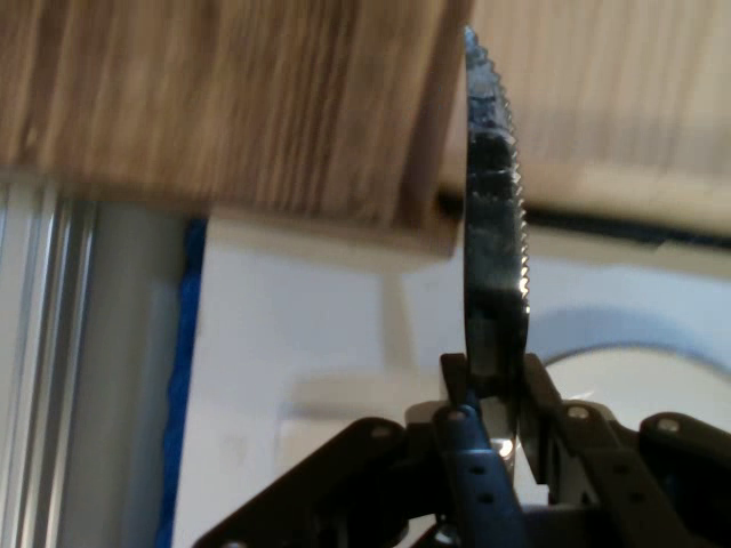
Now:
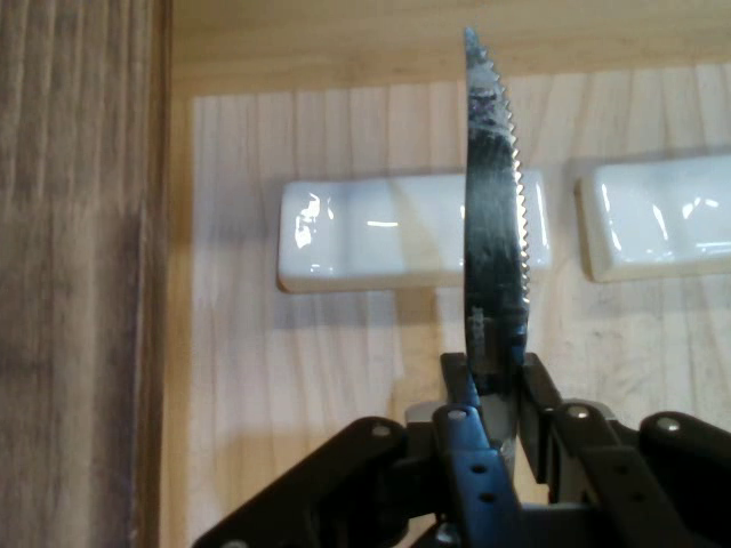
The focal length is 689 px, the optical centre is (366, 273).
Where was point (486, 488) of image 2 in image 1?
on the gripper
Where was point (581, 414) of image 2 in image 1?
on the gripper
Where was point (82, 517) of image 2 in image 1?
out of view
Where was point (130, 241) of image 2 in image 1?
out of view
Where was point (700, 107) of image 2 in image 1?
out of view
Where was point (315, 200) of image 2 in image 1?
out of view
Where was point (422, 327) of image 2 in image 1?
out of view
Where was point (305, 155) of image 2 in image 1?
out of view
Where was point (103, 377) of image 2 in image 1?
out of view
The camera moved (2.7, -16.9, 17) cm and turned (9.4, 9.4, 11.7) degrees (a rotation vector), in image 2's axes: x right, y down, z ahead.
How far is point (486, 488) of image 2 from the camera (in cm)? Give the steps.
Same point in image 1: it moves with the camera, so can't triangulate
Depth by eye ≈ 10.6 cm
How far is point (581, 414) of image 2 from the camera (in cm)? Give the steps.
Same point in image 1: it moves with the camera, so can't triangulate
Depth by eye ≈ 13.9 cm
